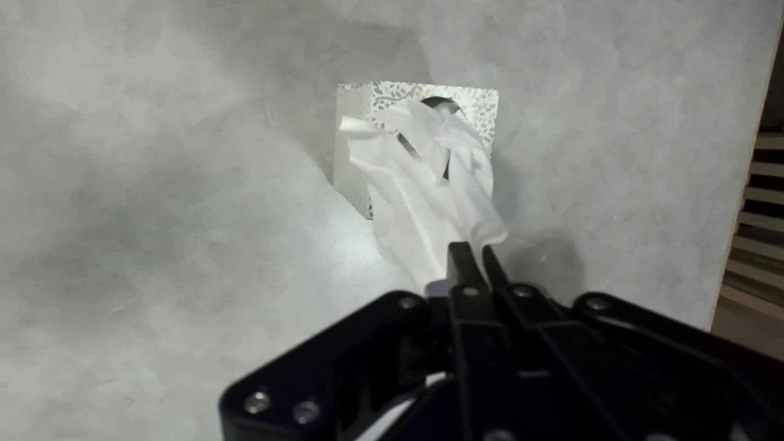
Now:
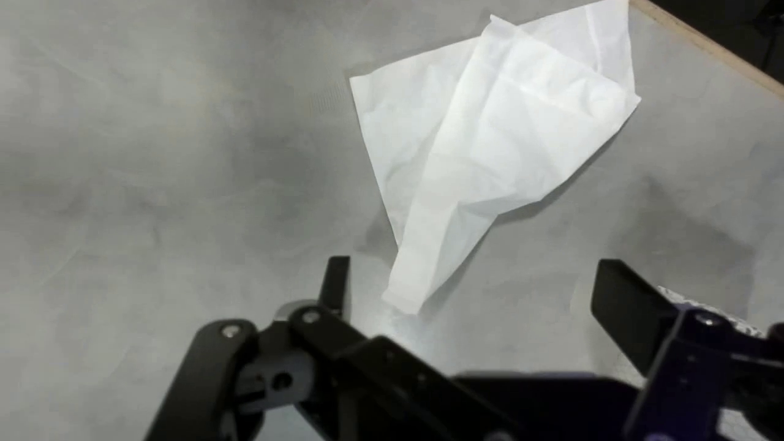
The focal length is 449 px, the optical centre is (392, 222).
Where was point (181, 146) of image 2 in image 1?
out of view
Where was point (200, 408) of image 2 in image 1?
on the gripper
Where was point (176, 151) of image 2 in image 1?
out of view
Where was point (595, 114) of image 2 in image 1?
out of view
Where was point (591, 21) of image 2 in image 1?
out of view
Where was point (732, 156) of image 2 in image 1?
out of view
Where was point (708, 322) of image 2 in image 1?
on the gripper
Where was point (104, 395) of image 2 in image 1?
out of view
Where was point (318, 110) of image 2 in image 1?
out of view
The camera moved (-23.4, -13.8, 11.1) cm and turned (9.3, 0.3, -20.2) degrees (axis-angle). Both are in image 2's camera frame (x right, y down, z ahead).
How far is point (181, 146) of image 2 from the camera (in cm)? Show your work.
Same point in image 1: out of view, so can't triangulate
Depth by eye ≈ 26.2 cm
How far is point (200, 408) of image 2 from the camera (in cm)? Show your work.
Same point in image 1: it moves with the camera, so can't triangulate
Depth by eye ≈ 8.2 cm
